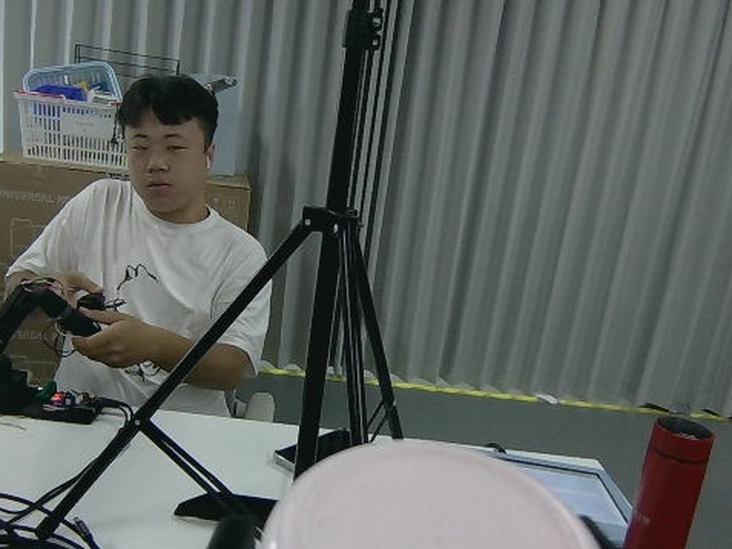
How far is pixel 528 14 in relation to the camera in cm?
332.6

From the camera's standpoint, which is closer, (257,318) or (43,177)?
(257,318)

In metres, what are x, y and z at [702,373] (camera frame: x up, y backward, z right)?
(-0.508, -3.675, 1.719)

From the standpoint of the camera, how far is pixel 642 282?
3.558 metres

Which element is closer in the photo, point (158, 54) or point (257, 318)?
point (257, 318)

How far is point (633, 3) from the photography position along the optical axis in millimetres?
3360

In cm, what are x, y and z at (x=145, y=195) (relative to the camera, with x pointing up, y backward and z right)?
(16.4, -147.7, -45.8)

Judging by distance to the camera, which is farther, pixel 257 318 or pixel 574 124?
pixel 574 124

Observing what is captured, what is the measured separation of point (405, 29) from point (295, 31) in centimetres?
50.1

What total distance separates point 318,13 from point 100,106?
3.852ft

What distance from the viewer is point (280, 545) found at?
11.4cm

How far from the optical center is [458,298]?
11.717 feet

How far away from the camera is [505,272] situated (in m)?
3.507

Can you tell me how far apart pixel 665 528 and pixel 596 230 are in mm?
2847

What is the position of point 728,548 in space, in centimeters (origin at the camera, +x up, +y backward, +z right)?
(-91.0, -236.3, 120.1)

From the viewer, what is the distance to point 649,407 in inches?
145.92

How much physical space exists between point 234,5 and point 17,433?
8.634 feet

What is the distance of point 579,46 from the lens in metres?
3.364

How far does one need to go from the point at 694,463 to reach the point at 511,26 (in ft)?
9.567

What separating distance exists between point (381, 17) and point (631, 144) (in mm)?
3055

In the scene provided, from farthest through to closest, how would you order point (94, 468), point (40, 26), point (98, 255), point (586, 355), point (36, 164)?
point (586, 355) > point (40, 26) > point (36, 164) > point (98, 255) > point (94, 468)

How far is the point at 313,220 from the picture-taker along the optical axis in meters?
0.700

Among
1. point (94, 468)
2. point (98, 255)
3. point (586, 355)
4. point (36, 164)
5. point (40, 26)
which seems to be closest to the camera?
point (94, 468)
